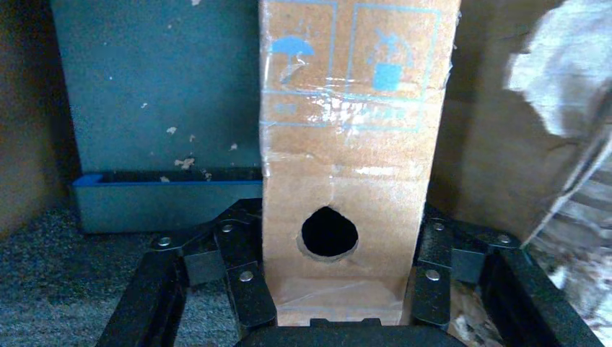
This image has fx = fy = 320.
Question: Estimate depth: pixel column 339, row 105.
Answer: That's 93 mm.

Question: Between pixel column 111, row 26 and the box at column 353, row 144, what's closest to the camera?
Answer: The box at column 353, row 144, I think.

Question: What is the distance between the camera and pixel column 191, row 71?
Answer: I'd say 232 mm.

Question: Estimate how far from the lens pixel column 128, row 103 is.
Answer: Looks like 233 mm.

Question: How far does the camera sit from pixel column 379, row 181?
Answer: I'd estimate 101 mm.

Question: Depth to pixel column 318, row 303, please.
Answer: That's 115 mm.

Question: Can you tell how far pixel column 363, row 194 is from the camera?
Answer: About 102 mm from the camera.

